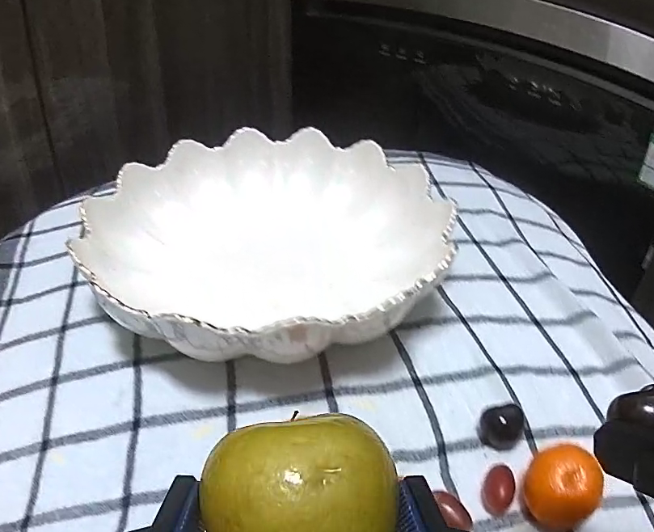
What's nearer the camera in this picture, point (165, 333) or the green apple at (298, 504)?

green apple at (298, 504)

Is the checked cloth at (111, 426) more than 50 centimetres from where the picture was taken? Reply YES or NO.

NO

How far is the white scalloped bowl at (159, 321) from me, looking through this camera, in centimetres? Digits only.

25.7

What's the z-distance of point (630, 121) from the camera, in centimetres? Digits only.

48.7

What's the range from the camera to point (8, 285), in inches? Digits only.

14.8

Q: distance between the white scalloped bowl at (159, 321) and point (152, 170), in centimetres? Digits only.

21.8

